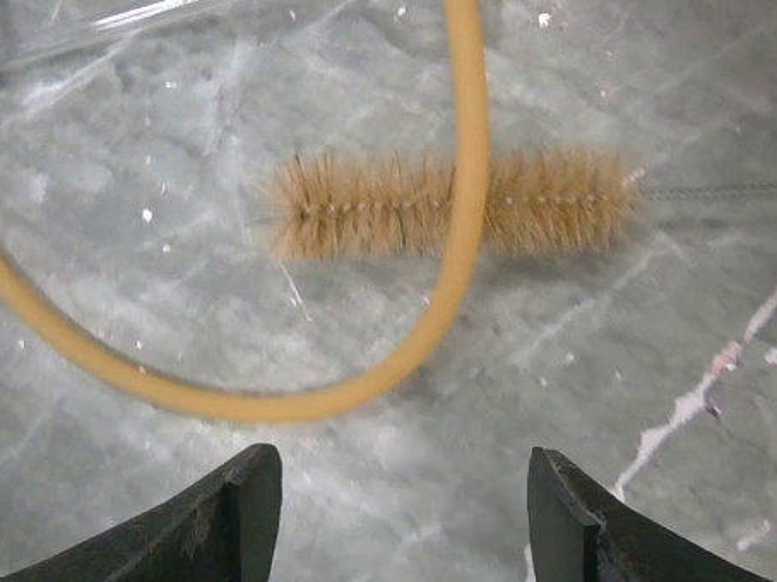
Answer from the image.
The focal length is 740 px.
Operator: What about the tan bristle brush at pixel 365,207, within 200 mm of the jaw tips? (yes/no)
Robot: yes
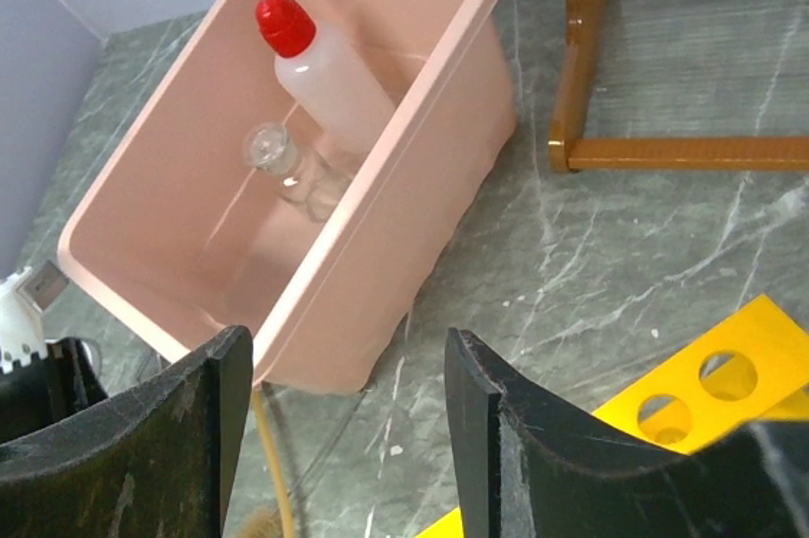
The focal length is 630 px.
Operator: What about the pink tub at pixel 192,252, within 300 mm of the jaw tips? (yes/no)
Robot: no
